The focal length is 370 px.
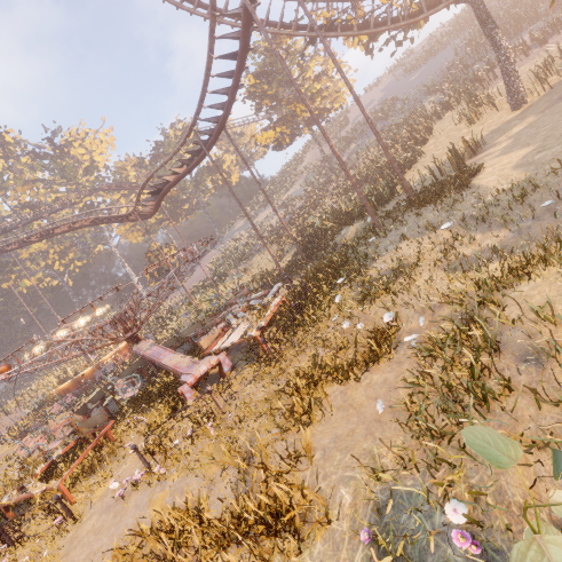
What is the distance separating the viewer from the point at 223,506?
17.3 ft

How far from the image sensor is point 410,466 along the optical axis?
407 cm

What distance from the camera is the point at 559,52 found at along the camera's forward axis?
75.6ft

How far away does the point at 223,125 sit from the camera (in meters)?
19.0

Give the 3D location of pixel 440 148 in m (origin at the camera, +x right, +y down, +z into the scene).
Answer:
(10.13, -8.57, 24.57)

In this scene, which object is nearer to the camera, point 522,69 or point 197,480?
point 197,480

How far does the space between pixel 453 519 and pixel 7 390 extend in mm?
88988

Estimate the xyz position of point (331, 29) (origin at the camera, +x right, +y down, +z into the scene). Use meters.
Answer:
(2.73, -14.18, 20.94)

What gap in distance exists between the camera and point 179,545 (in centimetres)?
521

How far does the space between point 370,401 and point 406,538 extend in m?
2.62

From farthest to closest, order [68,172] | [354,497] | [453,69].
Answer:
[68,172] → [453,69] → [354,497]

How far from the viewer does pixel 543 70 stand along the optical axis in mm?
20852

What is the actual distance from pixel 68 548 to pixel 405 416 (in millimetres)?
7005

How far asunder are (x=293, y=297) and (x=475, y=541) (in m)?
11.0

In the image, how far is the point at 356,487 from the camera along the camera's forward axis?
4429 mm

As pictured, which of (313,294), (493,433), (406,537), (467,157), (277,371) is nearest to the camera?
(493,433)

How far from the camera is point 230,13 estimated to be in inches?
568

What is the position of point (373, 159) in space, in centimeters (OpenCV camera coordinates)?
(781, -1045, 3230)

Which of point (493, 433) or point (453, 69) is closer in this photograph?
point (493, 433)

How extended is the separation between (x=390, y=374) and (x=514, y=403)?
312 centimetres

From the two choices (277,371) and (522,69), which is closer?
(277,371)

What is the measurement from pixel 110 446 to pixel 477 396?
1084 centimetres

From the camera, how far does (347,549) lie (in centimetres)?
413
